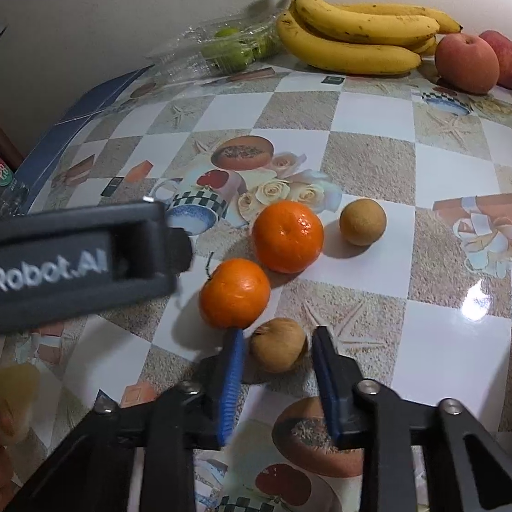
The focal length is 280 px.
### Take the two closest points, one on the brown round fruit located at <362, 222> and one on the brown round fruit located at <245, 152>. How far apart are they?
roughly 0.083m

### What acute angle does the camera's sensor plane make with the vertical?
roughly 58°

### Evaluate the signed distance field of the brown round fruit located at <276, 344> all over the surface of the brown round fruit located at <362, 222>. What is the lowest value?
roughly 0.052m

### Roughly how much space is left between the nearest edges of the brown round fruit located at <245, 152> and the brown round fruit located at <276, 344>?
roughly 0.123m

